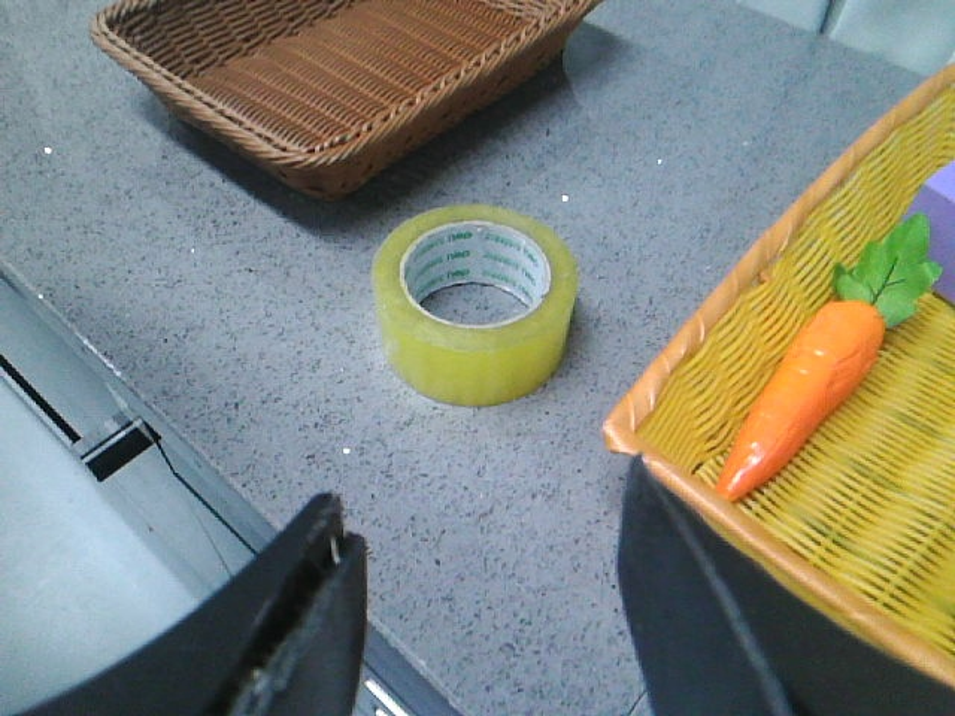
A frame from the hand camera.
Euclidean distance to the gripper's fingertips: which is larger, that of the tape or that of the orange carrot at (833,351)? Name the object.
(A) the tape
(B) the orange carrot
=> B
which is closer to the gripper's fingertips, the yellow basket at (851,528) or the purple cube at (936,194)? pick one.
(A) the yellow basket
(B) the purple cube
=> A
